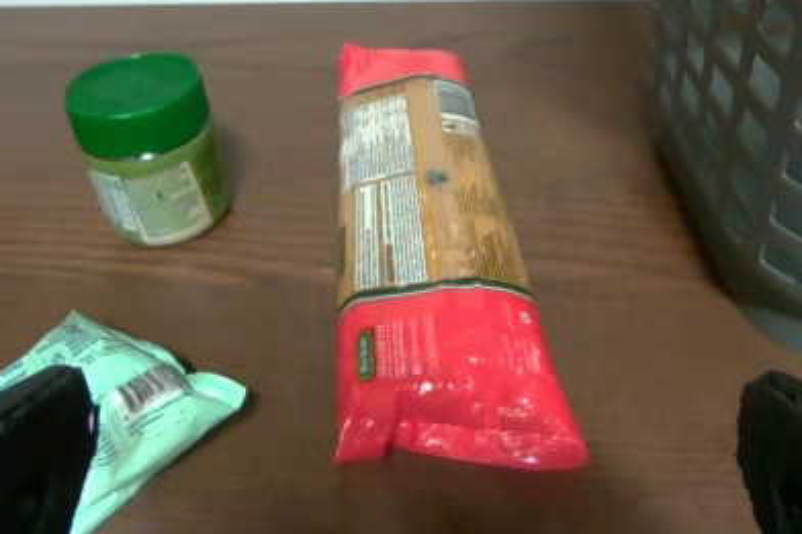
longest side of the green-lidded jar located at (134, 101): 10 centimeters.
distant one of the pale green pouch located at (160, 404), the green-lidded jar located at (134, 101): The green-lidded jar.
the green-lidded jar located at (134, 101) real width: 6 centimeters.
